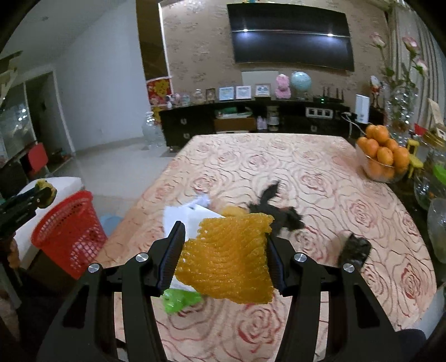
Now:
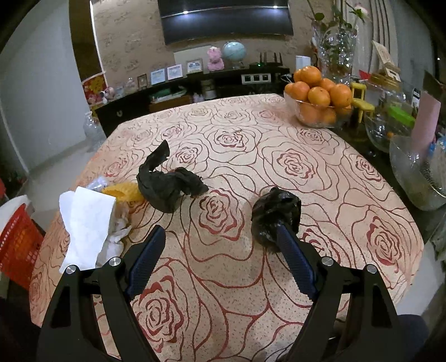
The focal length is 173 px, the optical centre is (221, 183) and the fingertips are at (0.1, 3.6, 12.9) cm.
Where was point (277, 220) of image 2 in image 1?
[357, 258]
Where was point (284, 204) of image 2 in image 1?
[363, 248]
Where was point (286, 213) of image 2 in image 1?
[363, 254]
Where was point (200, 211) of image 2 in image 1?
[296, 243]
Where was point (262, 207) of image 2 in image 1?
[354, 248]
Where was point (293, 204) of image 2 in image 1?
[368, 249]
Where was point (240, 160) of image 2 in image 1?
[323, 203]
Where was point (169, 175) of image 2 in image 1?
[285, 212]
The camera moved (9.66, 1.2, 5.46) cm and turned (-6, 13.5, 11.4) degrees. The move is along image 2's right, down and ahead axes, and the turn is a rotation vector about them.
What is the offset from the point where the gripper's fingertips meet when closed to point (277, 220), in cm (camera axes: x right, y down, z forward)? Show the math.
Same point in image 1: (357, 258)
Lens distortion: too large to triangulate
Depth ~ 14.1 cm
Right of the camera ~ 4.8 cm
Down from the camera ~ 3.2 cm
From the fingertips = (right, down, depth) - fingertips = (4.8, 3.2, 14.1) - (0.1, 3.6, 12.9) = (4.7, -0.4, 1.2) cm
Between the fingers? maybe
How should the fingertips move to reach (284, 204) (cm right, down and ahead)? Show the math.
Same point in image 1: (363, 248)
Lens distortion: too large to triangulate
Depth ~ 14.1 cm
Right of the camera ~ 5.4 cm
Down from the camera ~ 1.8 cm
From the fingertips = (right, down, depth) - fingertips = (5.4, 1.8, 14.1) - (0.1, 3.6, 12.9) = (5.3, -1.8, 1.2) cm
Between the fingers? no
